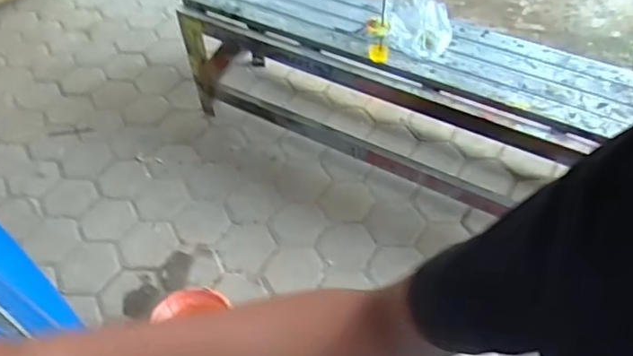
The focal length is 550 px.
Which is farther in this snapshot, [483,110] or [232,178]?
[232,178]

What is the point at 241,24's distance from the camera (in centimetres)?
188.9

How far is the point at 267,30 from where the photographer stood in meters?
1.869

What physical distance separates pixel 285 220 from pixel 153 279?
1.609ft

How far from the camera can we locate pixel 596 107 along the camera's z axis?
142.4 centimetres

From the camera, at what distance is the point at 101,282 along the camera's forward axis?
6.087ft

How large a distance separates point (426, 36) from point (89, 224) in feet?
4.478

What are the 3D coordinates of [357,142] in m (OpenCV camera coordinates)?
(0.147, -0.128, 1.959)

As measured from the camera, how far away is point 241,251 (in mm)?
1930

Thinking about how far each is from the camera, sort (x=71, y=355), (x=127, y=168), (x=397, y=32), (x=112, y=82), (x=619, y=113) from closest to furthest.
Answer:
(x=71, y=355) → (x=619, y=113) → (x=397, y=32) → (x=127, y=168) → (x=112, y=82)

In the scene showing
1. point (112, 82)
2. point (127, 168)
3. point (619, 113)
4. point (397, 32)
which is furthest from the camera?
point (112, 82)

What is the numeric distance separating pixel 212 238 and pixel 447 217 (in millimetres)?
817

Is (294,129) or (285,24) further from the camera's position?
(294,129)

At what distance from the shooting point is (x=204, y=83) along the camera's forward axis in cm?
222.9

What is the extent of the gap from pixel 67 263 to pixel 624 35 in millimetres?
2353

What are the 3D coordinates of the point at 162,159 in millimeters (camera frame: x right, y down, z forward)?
(-611, -75, 2217)

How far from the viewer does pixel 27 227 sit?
201.4cm

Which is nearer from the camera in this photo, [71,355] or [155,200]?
[71,355]

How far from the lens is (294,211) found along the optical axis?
6.470ft

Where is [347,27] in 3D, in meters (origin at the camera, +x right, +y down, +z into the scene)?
(0.101, -0.497, 1.816)

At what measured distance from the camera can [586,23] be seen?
2345mm

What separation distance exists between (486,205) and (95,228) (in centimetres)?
138.5

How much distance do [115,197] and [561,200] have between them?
1.972 meters
